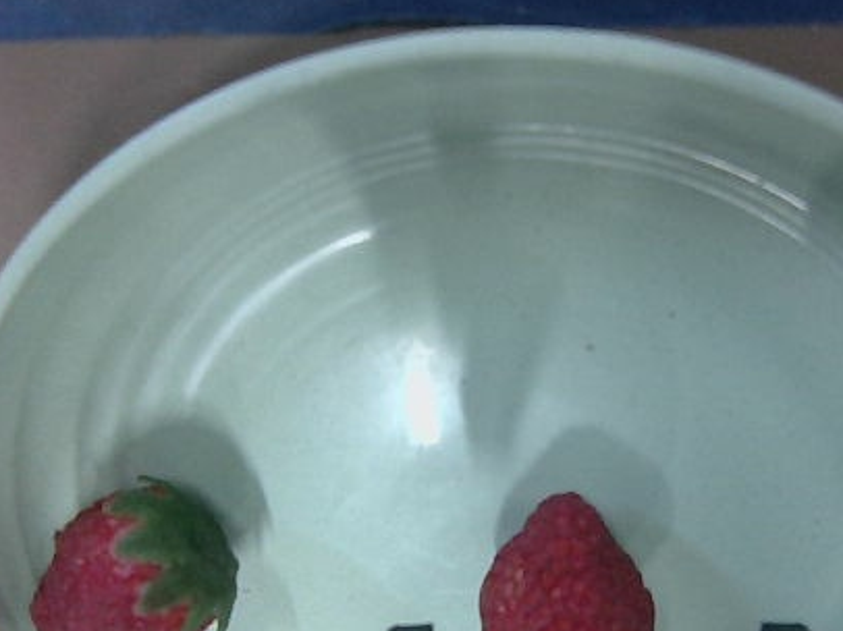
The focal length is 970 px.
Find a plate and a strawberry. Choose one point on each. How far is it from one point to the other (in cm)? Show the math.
Plate: pixel (418, 283), depth ≈ 15.3 cm
Strawberry: pixel (136, 582), depth ≈ 16.1 cm
Gap across the image ≈ 6.8 cm
Depth gap = 16.1 - 15.3 = 0.8 cm
Total distance = √(gap across the image² + depth gap²) = √(6.8² + 0.8²) = 6.8 cm
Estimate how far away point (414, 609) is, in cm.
19.4
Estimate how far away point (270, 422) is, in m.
0.169
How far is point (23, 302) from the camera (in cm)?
13.8
